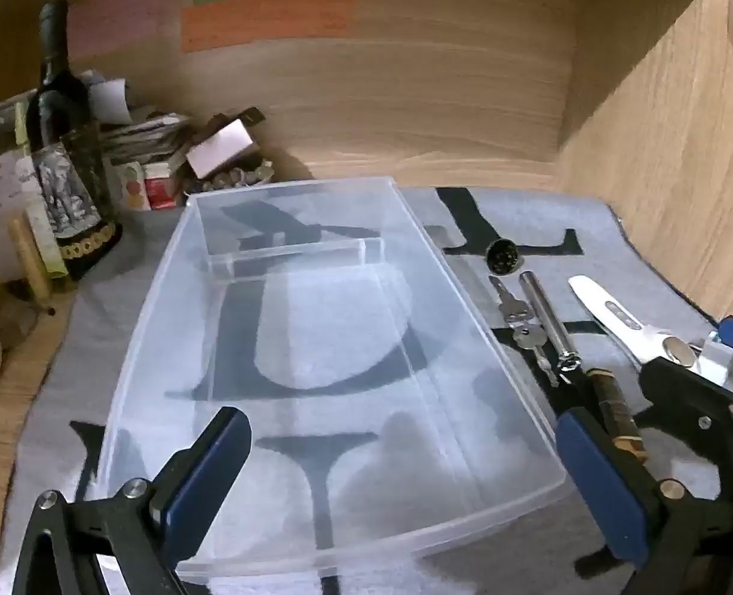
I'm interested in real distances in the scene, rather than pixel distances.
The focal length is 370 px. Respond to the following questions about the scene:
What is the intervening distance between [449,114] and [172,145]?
0.34 meters

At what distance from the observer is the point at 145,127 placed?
29.2cm

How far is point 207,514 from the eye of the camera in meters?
0.08

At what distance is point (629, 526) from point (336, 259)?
286mm

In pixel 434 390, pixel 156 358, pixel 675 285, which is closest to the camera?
pixel 156 358

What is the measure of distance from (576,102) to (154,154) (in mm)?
541

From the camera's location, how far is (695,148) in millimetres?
232

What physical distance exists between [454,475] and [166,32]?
522mm

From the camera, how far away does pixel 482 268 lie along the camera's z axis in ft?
1.05

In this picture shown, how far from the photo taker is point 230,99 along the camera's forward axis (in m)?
0.38

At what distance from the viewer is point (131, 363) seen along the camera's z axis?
13.0 cm

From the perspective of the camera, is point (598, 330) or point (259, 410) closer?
point (259, 410)

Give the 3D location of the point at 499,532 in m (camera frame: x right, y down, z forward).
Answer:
(0.060, 0.112, 0.140)

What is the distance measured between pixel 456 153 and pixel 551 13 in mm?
261

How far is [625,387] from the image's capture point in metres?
0.20

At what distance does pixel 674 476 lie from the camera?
0.14 m

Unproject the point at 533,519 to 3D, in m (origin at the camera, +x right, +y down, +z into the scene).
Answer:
(0.080, 0.110, 0.143)

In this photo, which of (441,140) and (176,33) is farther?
(441,140)

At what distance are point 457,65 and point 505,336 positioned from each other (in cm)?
35.7

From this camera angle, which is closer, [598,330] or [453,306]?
[453,306]

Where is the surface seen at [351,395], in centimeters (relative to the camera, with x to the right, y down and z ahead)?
(-0.9, 5.7, 21.1)

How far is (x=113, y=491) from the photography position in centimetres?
8.9

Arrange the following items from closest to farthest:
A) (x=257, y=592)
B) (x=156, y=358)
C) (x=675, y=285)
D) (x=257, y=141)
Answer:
(x=257, y=592), (x=156, y=358), (x=675, y=285), (x=257, y=141)
